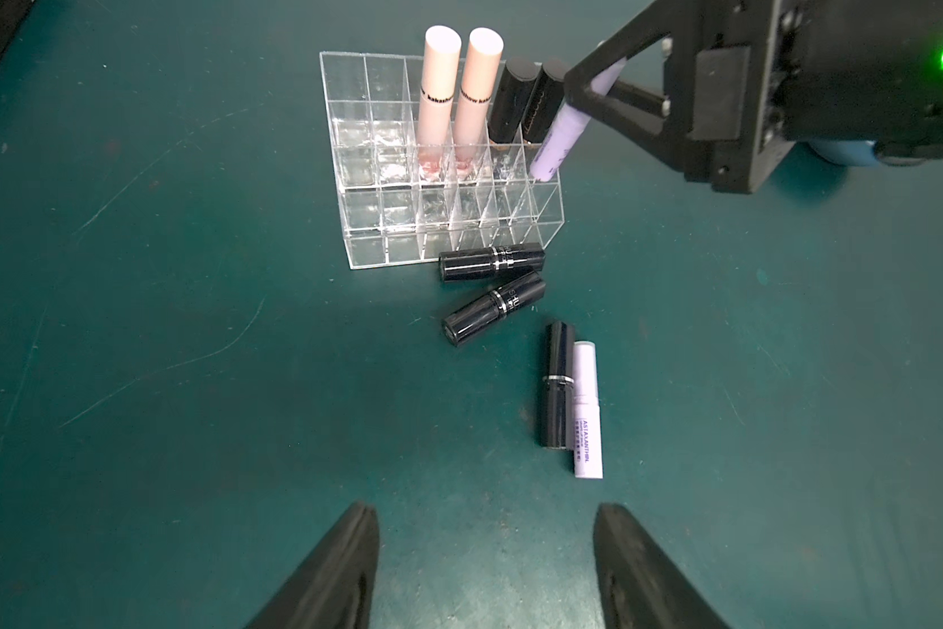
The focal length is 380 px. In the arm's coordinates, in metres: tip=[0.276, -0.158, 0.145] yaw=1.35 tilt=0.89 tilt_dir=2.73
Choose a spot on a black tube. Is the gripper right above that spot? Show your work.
Black tube: at (521, 291)
Going straight down, the gripper lands at: (433, 502)
Offset right in the picture ≈ 0.052 m
Offset up in the picture ≈ 0.121 m
Picture right, in the arm's axes = (cos(yaw), sin(yaw)) = (cos(1.35), sin(1.35)) = (0.219, 0.976)
Picture up, in the arm's axes = (-sin(yaw), cos(yaw)) = (-0.976, 0.219)
Move = offset right × picture right + offset up × picture up = 0.052 × (0.219, 0.976) + 0.121 × (-0.976, 0.219) = (-0.107, 0.077) m
Goal = tip + move = (0.276, -0.158) + (-0.107, 0.077) = (0.169, -0.081) m
Distance to move = √((-0.107)² + 0.077²) = 0.132 m
Lined up (within 0.02 m)? 0.132 ≥ 0.02, so no
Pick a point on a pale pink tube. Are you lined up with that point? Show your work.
Pale pink tube: at (483, 46)
Going straight down, the gripper lands at: (433, 502)
Offset right in the picture ≈ 0.005 m
Offset up in the picture ≈ 0.205 m
Picture right, in the arm's axes = (cos(yaw), sin(yaw)) = (cos(1.35), sin(1.35)) = (0.219, 0.976)
Picture up, in the arm's axes = (-sin(yaw), cos(yaw)) = (-0.976, 0.219)
Move = offset right × picture right + offset up × picture up = 0.005 × (0.219, 0.976) + 0.205 × (-0.976, 0.219) = (-0.199, 0.050) m
Goal = tip + move = (0.276, -0.158) + (-0.199, 0.050) = (0.077, -0.108) m
Distance to move = √((-0.199)² + 0.050²) = 0.205 m
Lined up (within 0.02 m)? 0.205 ≥ 0.02, so no
